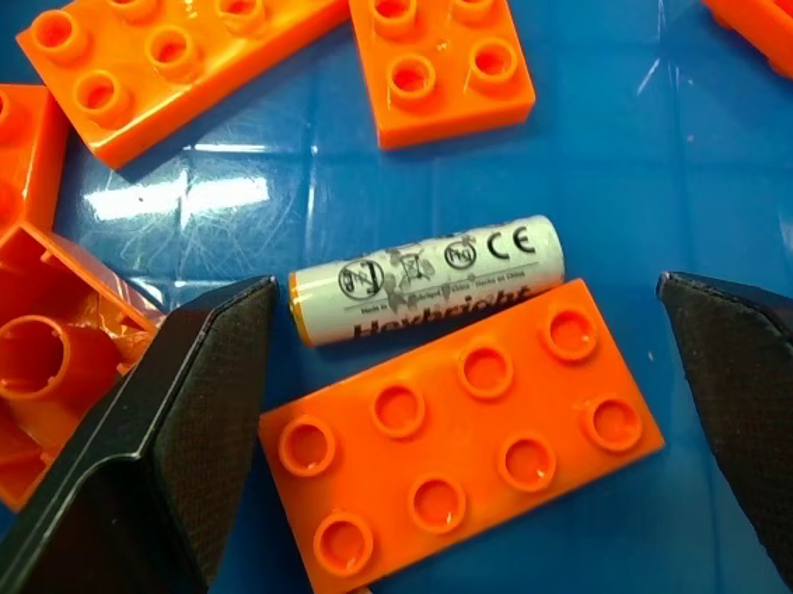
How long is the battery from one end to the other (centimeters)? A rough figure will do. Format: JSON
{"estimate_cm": 5}

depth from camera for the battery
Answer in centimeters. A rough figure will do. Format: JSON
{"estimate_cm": 10}

